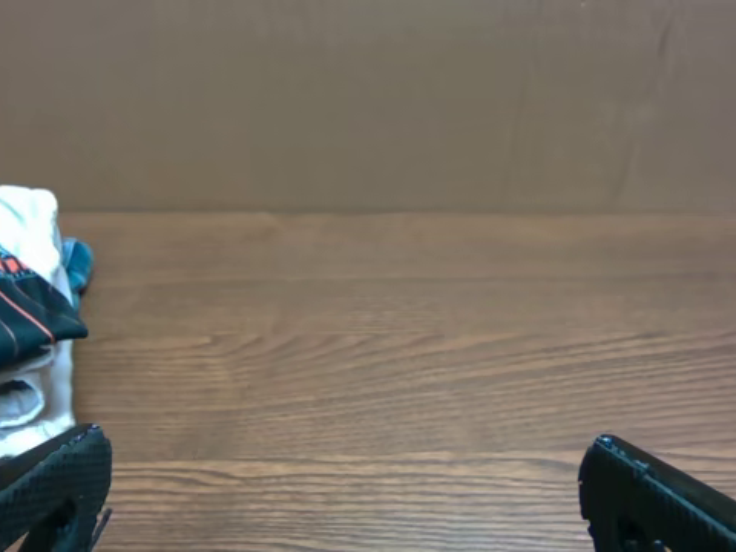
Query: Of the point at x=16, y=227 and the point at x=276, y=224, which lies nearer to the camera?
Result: The point at x=16, y=227
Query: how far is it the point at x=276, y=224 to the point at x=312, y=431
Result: 316 millimeters
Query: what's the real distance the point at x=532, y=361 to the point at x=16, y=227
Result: 386 millimeters
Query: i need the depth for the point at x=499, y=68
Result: 547 millimeters
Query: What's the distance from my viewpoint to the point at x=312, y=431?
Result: 313 millimeters
